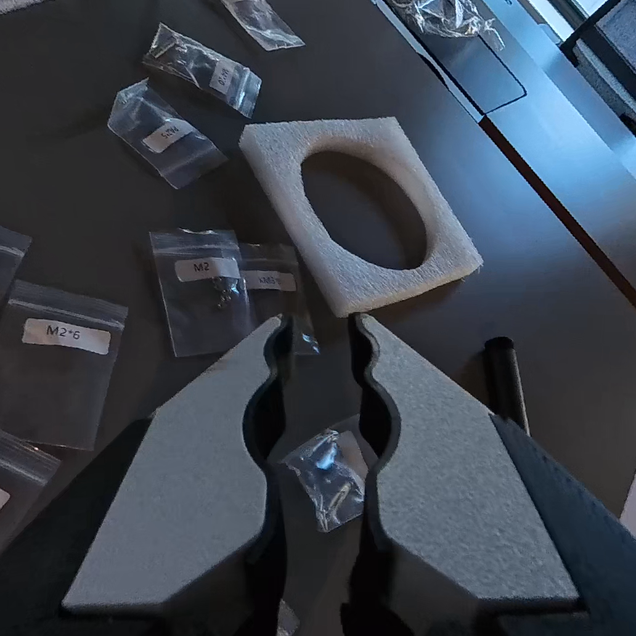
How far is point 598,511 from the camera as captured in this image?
0.07 meters

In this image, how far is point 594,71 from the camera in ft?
6.63

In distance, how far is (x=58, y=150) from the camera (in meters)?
0.24

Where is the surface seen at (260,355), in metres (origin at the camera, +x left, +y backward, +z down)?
(0.013, -0.114, 0.010)

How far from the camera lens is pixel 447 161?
376mm

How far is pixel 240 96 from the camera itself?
0.31 meters

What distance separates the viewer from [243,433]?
0.296ft

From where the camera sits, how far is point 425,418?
0.09 m

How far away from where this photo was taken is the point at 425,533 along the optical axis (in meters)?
0.07

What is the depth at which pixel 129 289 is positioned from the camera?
0.22 metres
